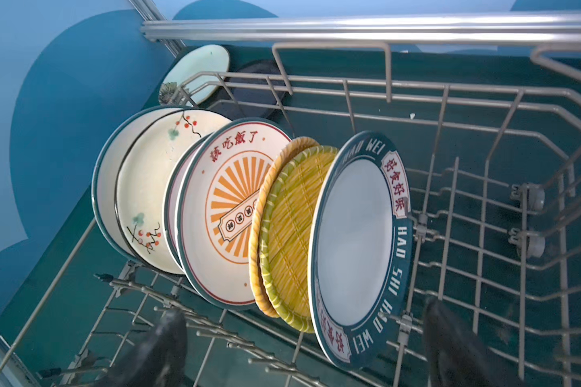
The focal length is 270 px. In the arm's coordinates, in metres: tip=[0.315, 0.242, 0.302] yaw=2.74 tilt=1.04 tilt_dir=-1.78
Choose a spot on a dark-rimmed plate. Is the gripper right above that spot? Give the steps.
Dark-rimmed plate: at (357, 244)
Where the gripper would land: (357, 330)
Offset right in the picture: about 0.010 m
Offset up in the picture: about 0.071 m
Picture right, in the arm's axes = (cos(yaw), sin(yaw)) = (cos(2.74), sin(2.74)) = (-0.920, 0.391)
Picture up, in the arm's axes = (-sin(yaw), cos(yaw)) = (-0.391, -0.920)
Move = offset right * picture right + offset up * picture up = 0.010 * (-0.920, 0.391) + 0.071 * (-0.391, -0.920) = (-0.037, -0.061) m
New position = tip + move = (0.315, 0.242) + (-0.037, -0.061) = (0.278, 0.181) m
Length of the move = sqrt((-0.037)^2 + (-0.061)^2) = 0.071 m
Lined up (within 0.02 m)? 0.071 >= 0.02, so no
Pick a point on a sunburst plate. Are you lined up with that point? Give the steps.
Sunburst plate: at (217, 231)
Where the gripper would land: (357, 330)
Offset right in the picture: about -0.132 m
Offset up in the picture: about 0.087 m
Picture right, in the arm's axes = (cos(yaw), sin(yaw)) = (cos(2.74), sin(2.74)) = (-0.920, 0.391)
Picture up, in the arm's axes = (-sin(yaw), cos(yaw)) = (-0.391, -0.920)
Move = offset right * picture right + offset up * picture up = -0.132 * (-0.920, 0.391) + 0.087 * (-0.391, -0.920) = (0.087, -0.132) m
New position = tip + move = (0.315, 0.242) + (0.087, -0.132) = (0.402, 0.110) m
Length of the move = sqrt(0.087^2 + (-0.132)^2) = 0.158 m
Lined up (within 0.02 m)? 0.158 >= 0.02, so no
